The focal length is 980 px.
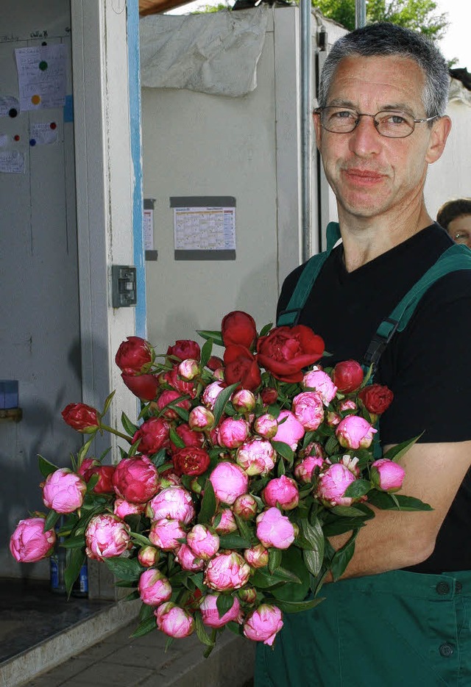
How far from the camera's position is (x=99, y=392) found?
4.04m

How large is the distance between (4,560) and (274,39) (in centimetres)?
360

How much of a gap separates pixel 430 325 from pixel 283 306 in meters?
0.63

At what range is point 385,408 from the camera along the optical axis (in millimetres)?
1442

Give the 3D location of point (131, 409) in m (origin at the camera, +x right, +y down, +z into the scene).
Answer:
(-0.44, 0.28, 4.08)

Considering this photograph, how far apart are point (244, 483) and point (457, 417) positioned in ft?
1.35

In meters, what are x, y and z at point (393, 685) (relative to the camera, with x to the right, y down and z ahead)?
(0.27, 0.60, 1.70)

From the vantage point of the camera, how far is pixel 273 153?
6.15 m

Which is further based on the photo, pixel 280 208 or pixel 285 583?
pixel 280 208

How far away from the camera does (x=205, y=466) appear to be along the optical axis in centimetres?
131

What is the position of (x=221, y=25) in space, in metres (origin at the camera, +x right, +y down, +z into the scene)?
(-0.09, -2.01, 6.16)

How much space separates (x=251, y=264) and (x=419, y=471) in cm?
480

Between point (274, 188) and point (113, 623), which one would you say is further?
point (274, 188)

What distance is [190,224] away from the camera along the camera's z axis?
6.36m

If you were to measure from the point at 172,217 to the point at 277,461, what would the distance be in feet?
16.8

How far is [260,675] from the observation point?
1925 millimetres

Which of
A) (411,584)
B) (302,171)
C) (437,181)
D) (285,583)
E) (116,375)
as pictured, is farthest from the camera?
(437,181)

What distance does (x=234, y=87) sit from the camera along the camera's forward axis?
6156 millimetres

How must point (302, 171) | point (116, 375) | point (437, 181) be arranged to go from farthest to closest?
point (437, 181)
point (302, 171)
point (116, 375)

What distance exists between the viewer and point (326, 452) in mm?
1428

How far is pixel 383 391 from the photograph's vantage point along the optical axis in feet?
4.74

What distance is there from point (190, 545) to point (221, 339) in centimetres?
38

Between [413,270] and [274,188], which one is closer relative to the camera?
[413,270]
